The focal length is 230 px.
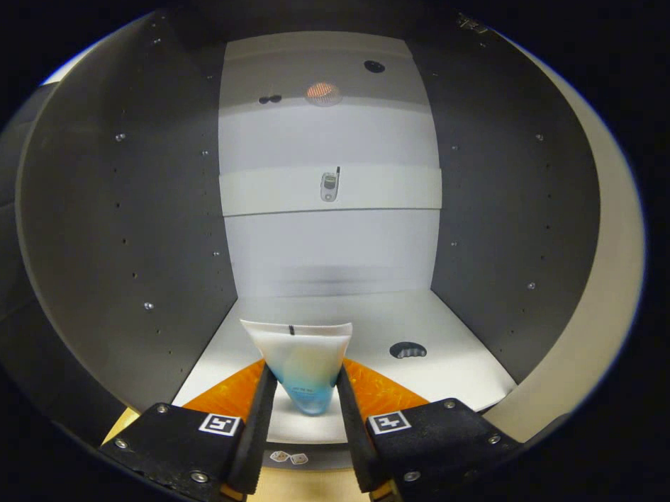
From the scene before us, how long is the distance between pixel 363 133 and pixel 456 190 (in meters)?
0.168

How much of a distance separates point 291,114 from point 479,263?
1.174ft

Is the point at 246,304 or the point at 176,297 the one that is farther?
the point at 246,304

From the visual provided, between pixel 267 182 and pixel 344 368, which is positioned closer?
pixel 344 368

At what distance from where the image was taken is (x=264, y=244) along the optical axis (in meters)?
0.348

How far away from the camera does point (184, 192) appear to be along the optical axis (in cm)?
21.3

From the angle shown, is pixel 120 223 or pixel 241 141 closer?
pixel 120 223

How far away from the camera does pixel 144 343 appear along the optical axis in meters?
0.126

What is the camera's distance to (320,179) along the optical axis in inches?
12.86

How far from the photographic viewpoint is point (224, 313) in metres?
0.307

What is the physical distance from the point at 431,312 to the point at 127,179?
404 mm

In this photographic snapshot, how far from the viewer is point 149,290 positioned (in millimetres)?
149

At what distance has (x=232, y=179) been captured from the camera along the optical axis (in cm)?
31.4

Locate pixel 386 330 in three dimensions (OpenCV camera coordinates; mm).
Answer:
(69, 118, 284)

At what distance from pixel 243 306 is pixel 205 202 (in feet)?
0.637

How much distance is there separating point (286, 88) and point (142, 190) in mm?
293

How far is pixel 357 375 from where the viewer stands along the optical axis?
0.369 ft

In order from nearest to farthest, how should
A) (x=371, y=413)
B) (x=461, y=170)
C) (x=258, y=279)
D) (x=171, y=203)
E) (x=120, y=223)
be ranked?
(x=371, y=413), (x=120, y=223), (x=171, y=203), (x=461, y=170), (x=258, y=279)

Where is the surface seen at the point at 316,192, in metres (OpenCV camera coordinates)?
(-0.026, -0.100, 0.331)

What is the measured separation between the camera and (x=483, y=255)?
0.813 ft

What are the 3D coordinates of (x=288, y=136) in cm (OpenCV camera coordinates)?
(-6.4, -19.9, 30.5)

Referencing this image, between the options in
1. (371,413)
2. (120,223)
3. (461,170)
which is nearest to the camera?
(371,413)

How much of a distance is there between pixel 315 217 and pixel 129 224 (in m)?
0.253
